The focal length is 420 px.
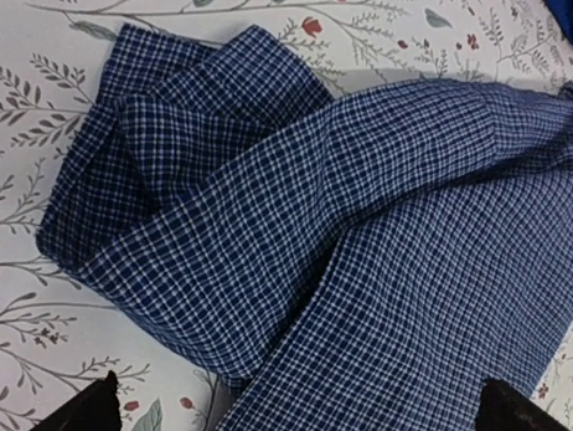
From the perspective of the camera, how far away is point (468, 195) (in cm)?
26.3

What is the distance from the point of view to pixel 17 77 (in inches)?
7.56

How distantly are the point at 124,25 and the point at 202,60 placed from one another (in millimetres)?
51

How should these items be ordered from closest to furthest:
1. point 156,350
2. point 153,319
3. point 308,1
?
point 153,319, point 156,350, point 308,1

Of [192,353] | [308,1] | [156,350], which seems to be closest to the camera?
[192,353]

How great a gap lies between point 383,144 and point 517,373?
205 mm

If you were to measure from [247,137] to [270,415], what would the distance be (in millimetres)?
149

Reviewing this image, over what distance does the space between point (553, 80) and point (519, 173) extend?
20.7cm

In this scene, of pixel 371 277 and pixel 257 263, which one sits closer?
pixel 257 263

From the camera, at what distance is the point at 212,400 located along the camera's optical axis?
0.733 ft

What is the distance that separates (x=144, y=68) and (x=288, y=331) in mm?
162

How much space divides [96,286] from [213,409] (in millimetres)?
111

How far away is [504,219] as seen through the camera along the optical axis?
0.893 ft

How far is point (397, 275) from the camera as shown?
0.235 m

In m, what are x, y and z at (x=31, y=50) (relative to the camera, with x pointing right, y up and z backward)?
(-0.144, 0.090, -0.195)

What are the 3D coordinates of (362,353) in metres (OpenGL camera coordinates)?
(0.040, -0.074, -0.216)

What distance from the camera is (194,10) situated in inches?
9.30

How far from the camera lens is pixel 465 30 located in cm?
33.8

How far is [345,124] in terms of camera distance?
0.233m

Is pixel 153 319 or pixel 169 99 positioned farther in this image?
pixel 169 99

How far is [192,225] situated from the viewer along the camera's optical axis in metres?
0.174

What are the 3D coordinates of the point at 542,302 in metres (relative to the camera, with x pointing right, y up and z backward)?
(0.207, -0.073, -0.296)

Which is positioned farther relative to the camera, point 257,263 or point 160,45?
point 160,45
